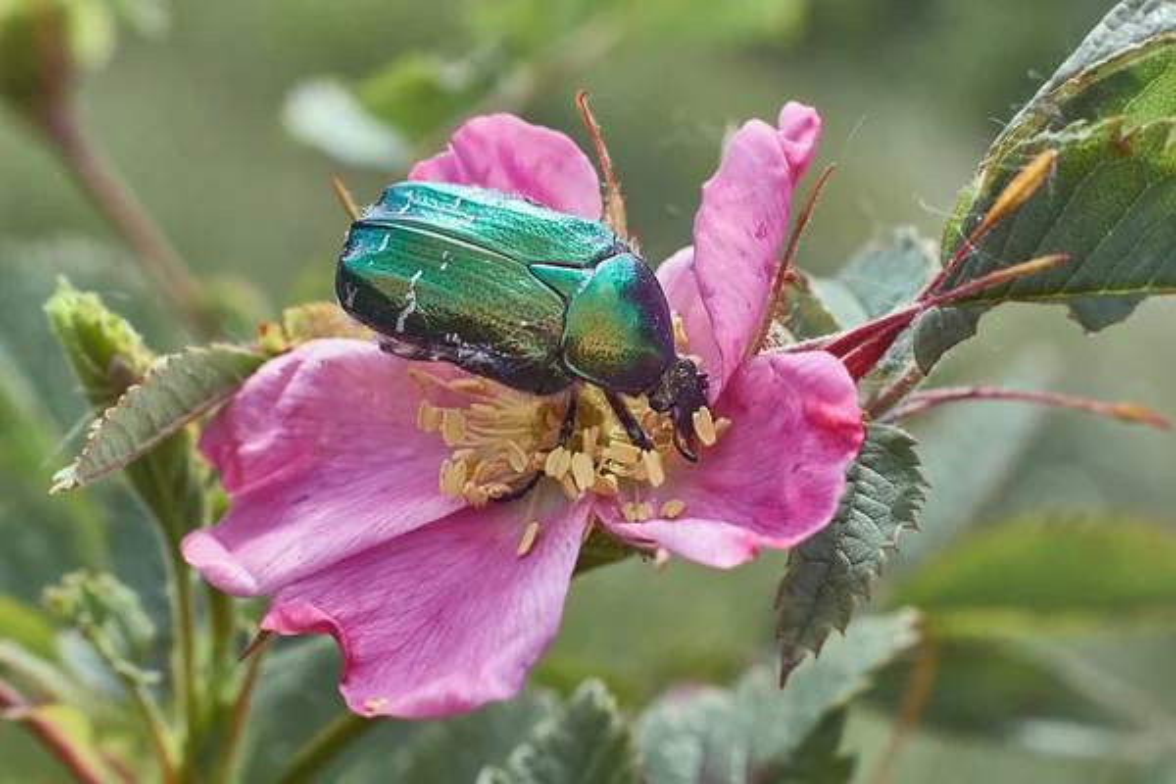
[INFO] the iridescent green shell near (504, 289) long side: 0.6 inches.
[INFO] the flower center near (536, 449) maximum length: 0.6 inches.
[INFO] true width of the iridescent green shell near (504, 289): 0.3 inches.
